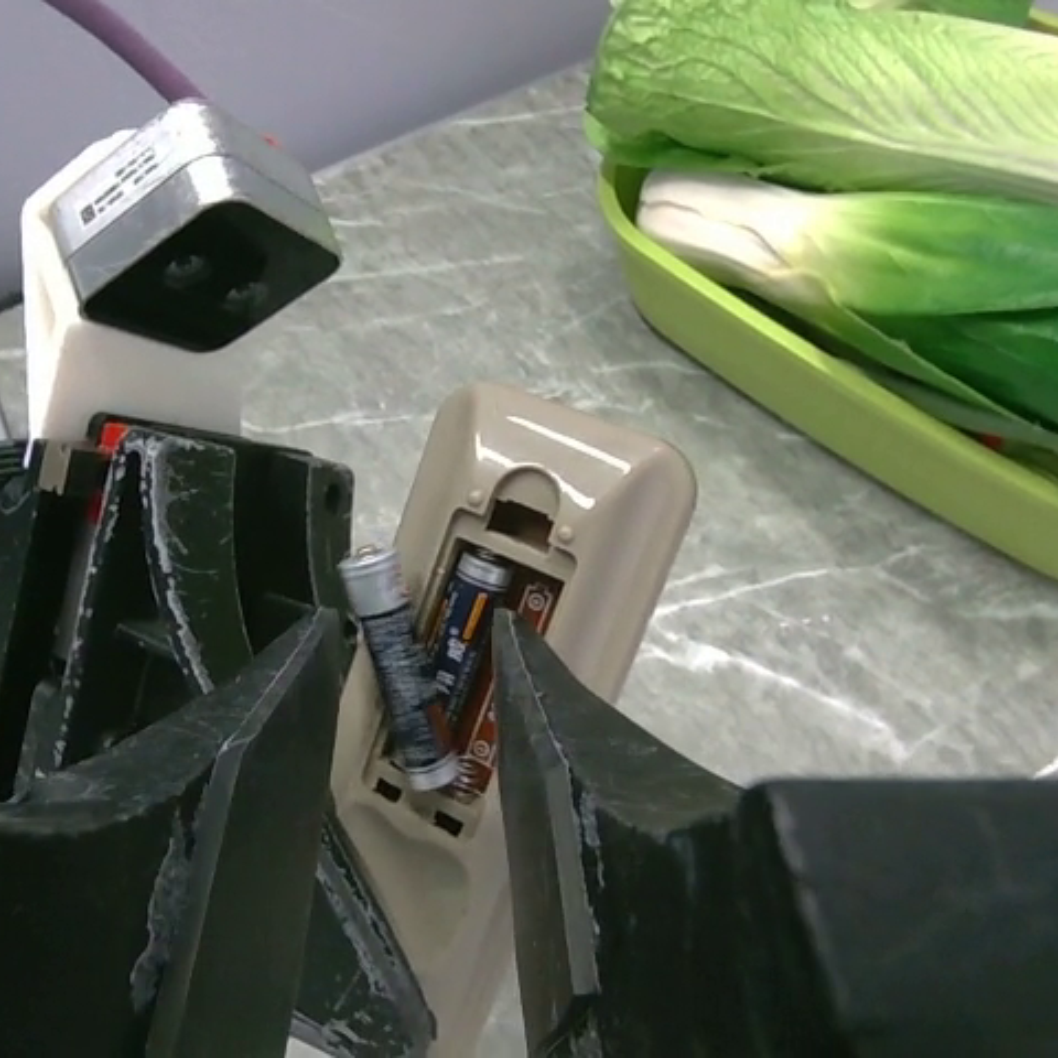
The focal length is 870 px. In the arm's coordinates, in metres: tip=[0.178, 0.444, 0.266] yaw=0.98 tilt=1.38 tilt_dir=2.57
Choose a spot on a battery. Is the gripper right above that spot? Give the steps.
Battery: at (371, 574)
Spot straight below the gripper: (416, 641)
Offset right in the image ≈ -0.008 m
Offset up in the image ≈ 0.009 m
Image right, in the arm's axes = (cos(yaw), sin(yaw)) = (cos(0.98), sin(0.98)) = (0.557, 0.830)
Image up, in the arm's axes = (-sin(yaw), cos(yaw)) = (-0.830, 0.557)
Move = offset right × image right + offset up × image up = -0.008 × (0.557, 0.830) + 0.009 × (-0.830, 0.557) = (-0.012, -0.002) m
New position = tip + move = (0.178, 0.444) + (-0.012, -0.002) = (0.166, 0.442) m
Distance to move = √((-0.012)² + (-0.002)²) = 0.012 m
Lined up (within 0.02 m)? 0.012 < 0.02, so yes
